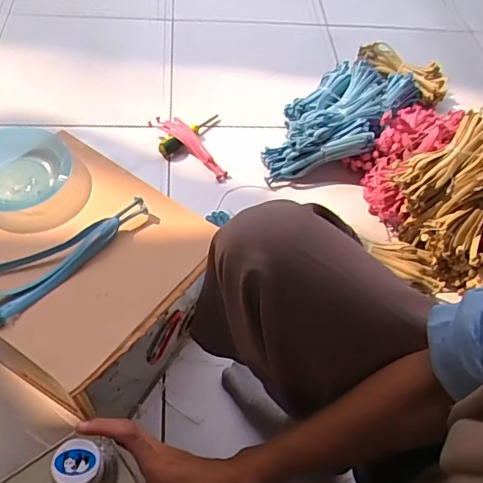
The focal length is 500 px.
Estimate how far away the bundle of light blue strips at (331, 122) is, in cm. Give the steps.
Endpoints: (268, 185), (407, 74)
Real size ≈ 36.1 cm
Size in pixels = √((407 − 268)² + (185 − 74)²) = 178 px
Distance = focal length × real size ÷ size in pixels = 500 × 36.1 ÷ 178 = 101.4 cm
